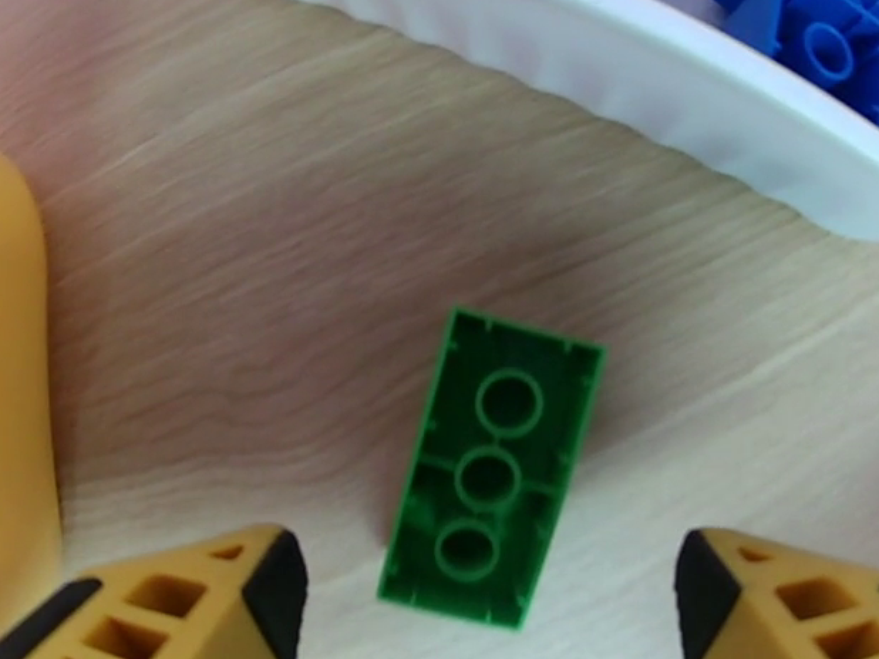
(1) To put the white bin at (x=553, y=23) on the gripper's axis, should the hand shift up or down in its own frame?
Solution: Up
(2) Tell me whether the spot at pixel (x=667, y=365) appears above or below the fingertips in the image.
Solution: Above
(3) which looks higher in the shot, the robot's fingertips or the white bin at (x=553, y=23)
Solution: The white bin at (x=553, y=23)
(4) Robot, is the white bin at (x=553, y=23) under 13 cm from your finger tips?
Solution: Yes
